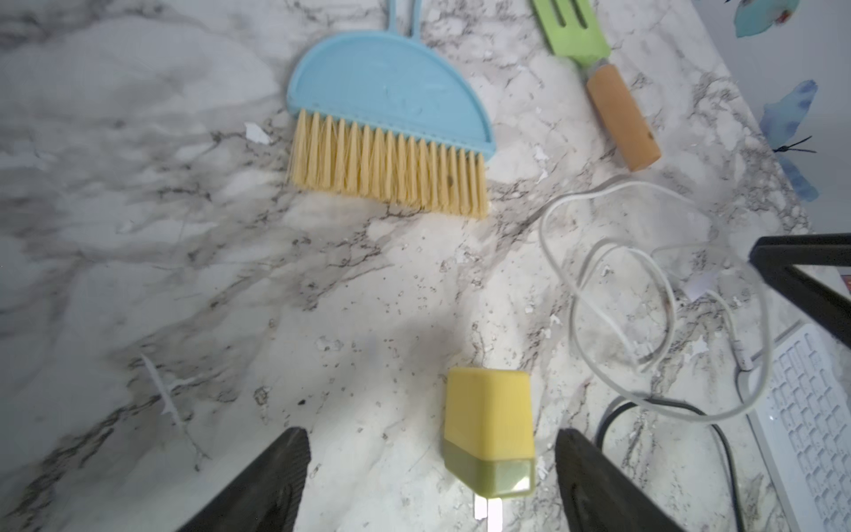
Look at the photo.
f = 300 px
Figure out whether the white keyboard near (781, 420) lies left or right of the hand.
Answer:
right
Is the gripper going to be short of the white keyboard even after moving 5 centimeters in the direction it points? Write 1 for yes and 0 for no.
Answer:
1
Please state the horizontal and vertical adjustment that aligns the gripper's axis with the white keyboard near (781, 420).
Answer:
right 29.7 centimeters, down 13.0 centimeters
